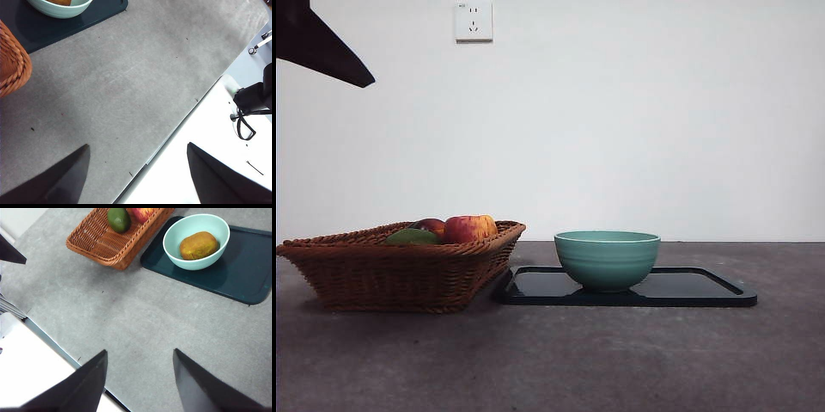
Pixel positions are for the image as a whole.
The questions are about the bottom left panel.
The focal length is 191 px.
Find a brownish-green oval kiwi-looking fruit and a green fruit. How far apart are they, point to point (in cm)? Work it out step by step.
Brownish-green oval kiwi-looking fruit: at (198, 245), depth ≈ 36.1 cm
Green fruit: at (119, 219), depth ≈ 47.3 cm
Offset in the image plane ≈ 19.0 cm
Depth offset = 47.3 - 36.1 = 11.2 cm
Straight-line distance = sqrt(offset in the image plane^2 + depth offset^2) = sqrt(19.0^2 + 11.2^2) = 22.1 cm
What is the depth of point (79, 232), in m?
0.503
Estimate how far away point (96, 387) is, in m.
0.099
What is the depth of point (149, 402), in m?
0.305
